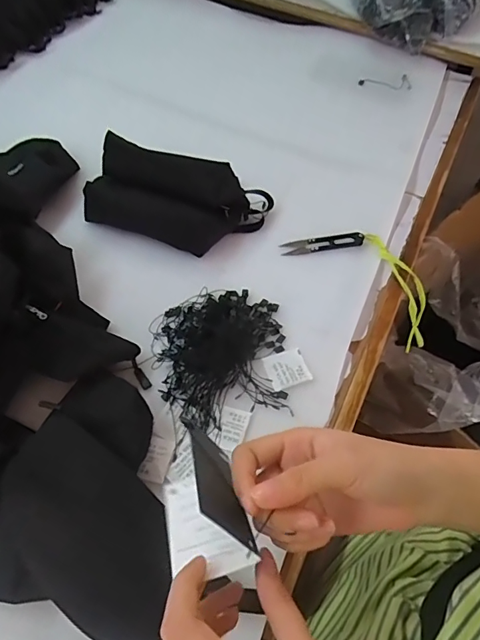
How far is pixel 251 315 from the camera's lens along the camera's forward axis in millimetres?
515

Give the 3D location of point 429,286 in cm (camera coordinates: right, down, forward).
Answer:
(35.1, -6.2, 86.6)

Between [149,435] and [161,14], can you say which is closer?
[149,435]

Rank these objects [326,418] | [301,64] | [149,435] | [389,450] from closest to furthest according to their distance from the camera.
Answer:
[389,450] < [149,435] < [326,418] < [301,64]

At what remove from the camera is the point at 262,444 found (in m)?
0.291

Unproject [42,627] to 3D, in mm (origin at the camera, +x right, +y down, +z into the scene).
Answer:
(-148, 230, 351)

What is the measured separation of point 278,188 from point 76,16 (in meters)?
0.508

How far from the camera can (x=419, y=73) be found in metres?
0.775

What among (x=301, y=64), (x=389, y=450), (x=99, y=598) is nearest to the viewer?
(x=389, y=450)

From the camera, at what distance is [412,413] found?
64.3 centimetres

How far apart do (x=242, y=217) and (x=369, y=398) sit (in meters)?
0.305

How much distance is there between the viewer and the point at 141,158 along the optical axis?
54.6 cm

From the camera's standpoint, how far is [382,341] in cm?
51.4

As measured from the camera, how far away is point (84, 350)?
0.455 meters

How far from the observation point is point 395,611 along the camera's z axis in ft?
1.043

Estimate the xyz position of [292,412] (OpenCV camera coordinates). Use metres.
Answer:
(0.051, 0.090, 0.460)

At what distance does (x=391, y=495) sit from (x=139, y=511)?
0.193m

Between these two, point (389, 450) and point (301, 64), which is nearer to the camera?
point (389, 450)

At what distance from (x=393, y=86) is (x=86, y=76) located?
0.488m

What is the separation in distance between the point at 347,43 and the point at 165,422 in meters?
0.689

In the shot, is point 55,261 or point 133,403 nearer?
point 133,403

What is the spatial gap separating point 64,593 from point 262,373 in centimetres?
25.0

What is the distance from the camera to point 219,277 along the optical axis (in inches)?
21.45
